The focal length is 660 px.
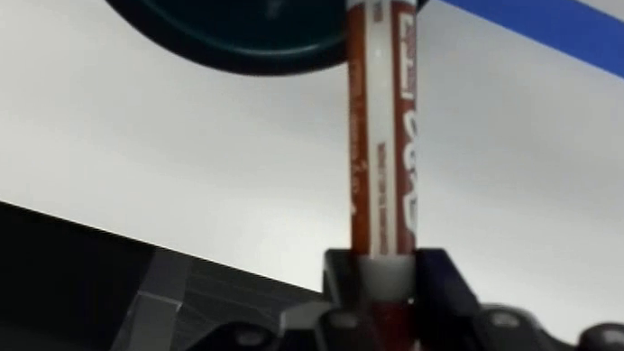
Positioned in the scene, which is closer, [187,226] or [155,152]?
[155,152]

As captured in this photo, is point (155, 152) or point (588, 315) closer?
point (155, 152)

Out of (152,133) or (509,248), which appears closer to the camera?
(152,133)

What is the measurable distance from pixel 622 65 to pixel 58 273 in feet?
1.954

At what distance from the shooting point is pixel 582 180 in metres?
0.367

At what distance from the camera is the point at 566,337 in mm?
486

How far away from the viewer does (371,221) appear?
6.49 inches

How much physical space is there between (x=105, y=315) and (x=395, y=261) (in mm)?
678

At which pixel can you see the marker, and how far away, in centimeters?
(383, 133), 16.5 centimeters

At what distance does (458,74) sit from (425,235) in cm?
12.2

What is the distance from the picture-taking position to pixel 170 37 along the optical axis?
0.664 ft

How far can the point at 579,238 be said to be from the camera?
0.402 metres

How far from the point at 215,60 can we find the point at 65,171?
20.9 centimetres

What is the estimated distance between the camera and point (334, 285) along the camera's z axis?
15.1 cm

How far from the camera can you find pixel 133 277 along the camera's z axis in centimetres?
71.0

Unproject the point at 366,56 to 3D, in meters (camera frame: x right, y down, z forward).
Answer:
(0.013, -0.029, 0.167)

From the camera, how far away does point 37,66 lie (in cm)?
32.5

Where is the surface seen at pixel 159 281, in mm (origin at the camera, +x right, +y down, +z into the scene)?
(-215, 148, 907)
